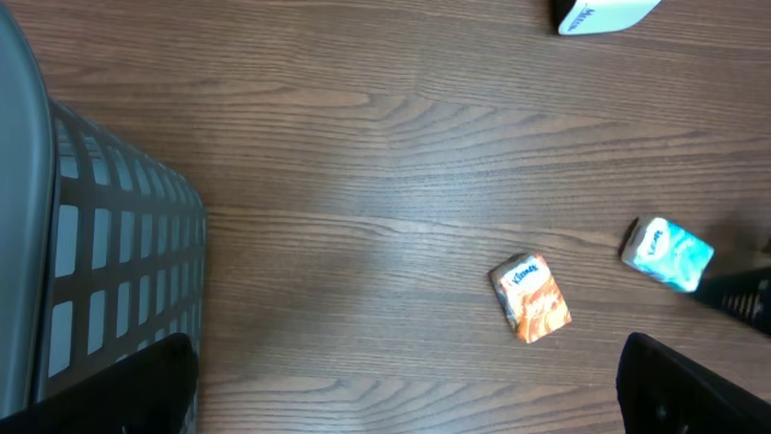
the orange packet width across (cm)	5
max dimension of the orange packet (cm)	8
